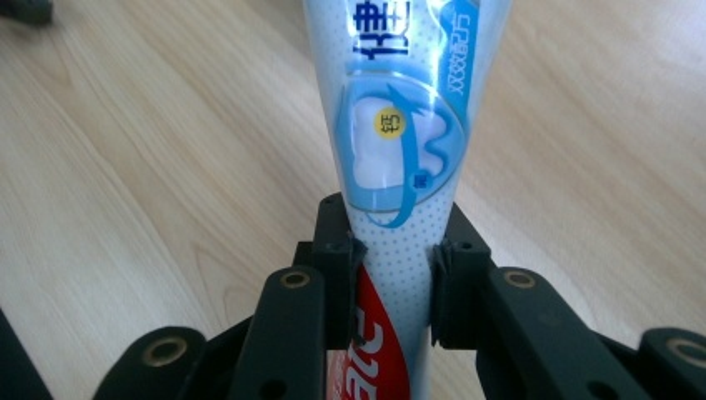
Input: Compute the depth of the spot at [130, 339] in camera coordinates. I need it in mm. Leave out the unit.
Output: 189
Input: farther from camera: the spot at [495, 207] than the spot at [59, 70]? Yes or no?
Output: no
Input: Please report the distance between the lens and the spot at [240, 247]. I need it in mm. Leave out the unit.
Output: 197
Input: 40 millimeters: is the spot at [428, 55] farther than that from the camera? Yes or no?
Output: yes
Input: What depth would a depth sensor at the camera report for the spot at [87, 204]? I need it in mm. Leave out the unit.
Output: 209
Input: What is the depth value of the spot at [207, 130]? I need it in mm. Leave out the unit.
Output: 216
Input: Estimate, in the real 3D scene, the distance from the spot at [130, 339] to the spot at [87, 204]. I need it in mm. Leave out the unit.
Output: 83
